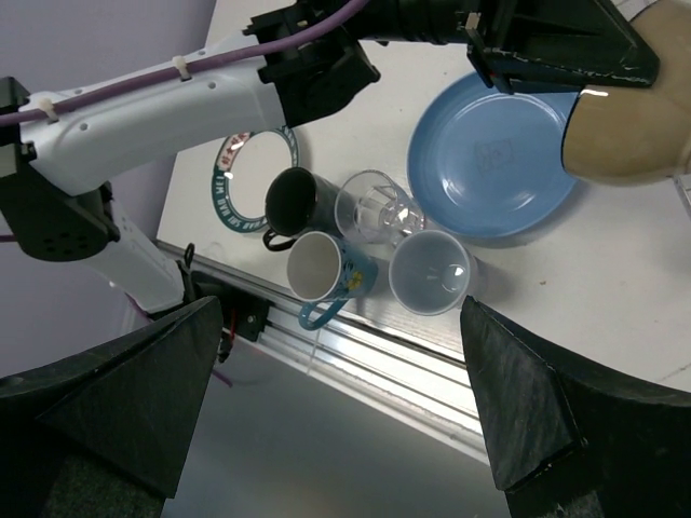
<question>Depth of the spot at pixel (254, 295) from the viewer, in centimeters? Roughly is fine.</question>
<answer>68</answer>
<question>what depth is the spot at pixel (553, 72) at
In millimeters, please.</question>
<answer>242</answer>
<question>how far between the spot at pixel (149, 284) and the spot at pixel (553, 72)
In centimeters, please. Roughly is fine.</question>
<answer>46</answer>
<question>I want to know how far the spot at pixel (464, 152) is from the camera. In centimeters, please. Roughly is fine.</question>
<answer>51</answer>
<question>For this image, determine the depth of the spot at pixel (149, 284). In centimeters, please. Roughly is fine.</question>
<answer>50</answer>
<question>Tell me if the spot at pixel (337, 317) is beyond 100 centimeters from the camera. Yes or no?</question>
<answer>no</answer>
